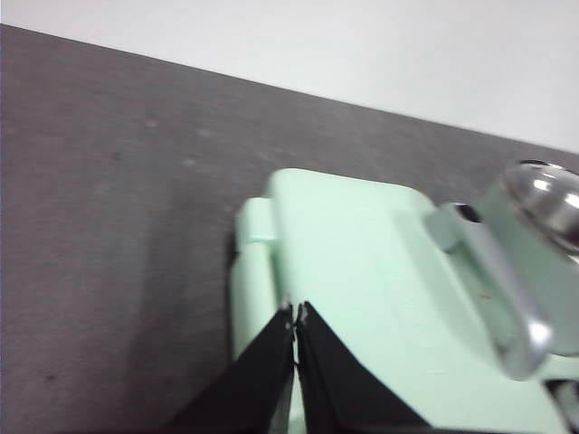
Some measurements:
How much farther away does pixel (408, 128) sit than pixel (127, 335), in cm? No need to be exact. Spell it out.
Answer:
forty-five centimetres
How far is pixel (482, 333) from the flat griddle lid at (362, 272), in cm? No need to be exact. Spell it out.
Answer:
nine centimetres
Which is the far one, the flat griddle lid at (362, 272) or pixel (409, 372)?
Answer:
the flat griddle lid at (362, 272)
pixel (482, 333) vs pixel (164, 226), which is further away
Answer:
pixel (164, 226)
